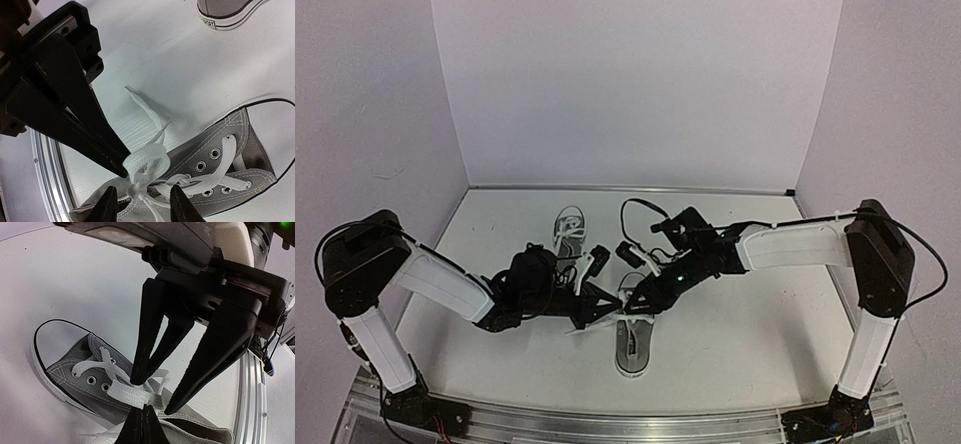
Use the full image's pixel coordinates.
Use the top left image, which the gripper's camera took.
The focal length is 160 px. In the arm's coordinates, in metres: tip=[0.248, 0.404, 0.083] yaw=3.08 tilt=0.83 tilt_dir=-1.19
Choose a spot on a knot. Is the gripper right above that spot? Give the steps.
Knot: pixel (140, 190)
Spot straight below the gripper: (158, 185)
Gap right in the picture ≈ -0.011 m
Gap up in the picture ≈ -0.003 m
Picture right, in the arm's axes = (cos(yaw), sin(yaw)) = (cos(3.08), sin(3.08)) = (-0.998, 0.062)
Picture up, in the arm's axes = (-sin(yaw), cos(yaw)) = (-0.062, -0.998)
Move = gap right × picture right + gap up × picture up = -0.011 × (-0.998, 0.062) + (-0.003) × (-0.062, -0.998) = (0.011, 0.002) m
New position = tip + move = (0.248, 0.404) + (0.011, 0.002) = (0.259, 0.406) m
Length of the move = √(0.011² + 0.002²) = 0.011 m
Lined up (within 0.02 m)? 0.011 < 0.02, so yes
